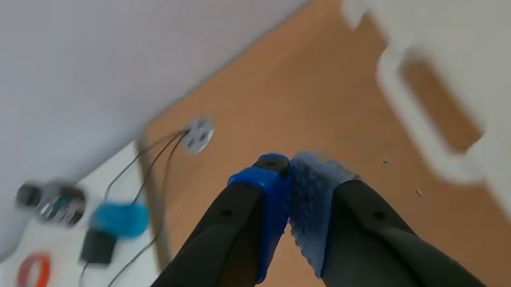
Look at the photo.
- object width the small bottle: 60 millimetres.
- estimated depth of the small bottle: 601 millimetres.
